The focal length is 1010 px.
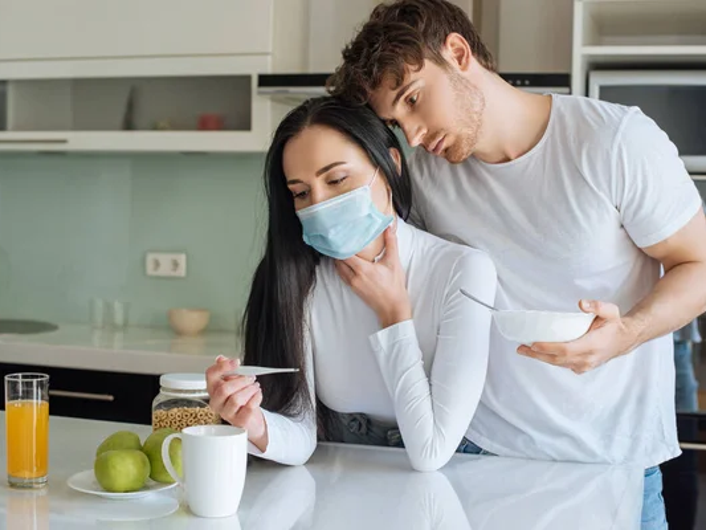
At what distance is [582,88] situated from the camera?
2722mm

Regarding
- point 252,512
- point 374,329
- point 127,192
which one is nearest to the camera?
point 252,512

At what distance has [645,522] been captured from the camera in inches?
64.6

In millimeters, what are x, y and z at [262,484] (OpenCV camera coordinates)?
(-128, 312, 1445)

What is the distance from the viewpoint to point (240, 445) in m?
1.29

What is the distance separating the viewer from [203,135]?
3.08 m

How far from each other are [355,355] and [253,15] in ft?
5.44

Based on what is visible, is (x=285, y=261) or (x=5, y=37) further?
(x=5, y=37)

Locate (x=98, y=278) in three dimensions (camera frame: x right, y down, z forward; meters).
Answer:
(-0.92, 0.05, 3.68)

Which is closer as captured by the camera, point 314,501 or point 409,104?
point 314,501

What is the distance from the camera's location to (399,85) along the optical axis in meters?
1.64

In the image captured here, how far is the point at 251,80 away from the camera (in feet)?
10.1

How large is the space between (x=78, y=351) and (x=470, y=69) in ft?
5.59

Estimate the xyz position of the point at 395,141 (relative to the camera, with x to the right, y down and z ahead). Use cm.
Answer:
(7, -21, 170)

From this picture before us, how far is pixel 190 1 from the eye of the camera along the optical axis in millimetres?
3056

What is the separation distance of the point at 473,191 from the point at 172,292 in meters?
2.02

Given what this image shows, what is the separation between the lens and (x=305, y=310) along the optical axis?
1631 mm

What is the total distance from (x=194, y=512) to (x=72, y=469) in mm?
287

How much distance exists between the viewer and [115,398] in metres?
2.93

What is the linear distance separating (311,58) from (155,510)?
86.5 inches

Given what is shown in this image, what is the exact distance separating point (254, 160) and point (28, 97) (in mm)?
766

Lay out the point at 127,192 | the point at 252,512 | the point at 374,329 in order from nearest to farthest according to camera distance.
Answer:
the point at 252,512 → the point at 374,329 → the point at 127,192

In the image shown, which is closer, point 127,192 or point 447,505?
point 447,505
